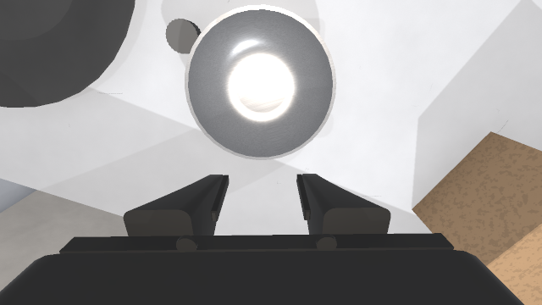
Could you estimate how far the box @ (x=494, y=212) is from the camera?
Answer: 22.3 centimetres
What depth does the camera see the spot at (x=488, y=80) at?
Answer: 24.2 centimetres
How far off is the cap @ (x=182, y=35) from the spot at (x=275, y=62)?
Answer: 8.3 centimetres
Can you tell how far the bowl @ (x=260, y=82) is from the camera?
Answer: 23.6 centimetres
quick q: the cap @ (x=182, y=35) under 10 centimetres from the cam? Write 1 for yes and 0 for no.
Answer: 0
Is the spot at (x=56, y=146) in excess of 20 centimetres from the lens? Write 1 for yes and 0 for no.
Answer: 1
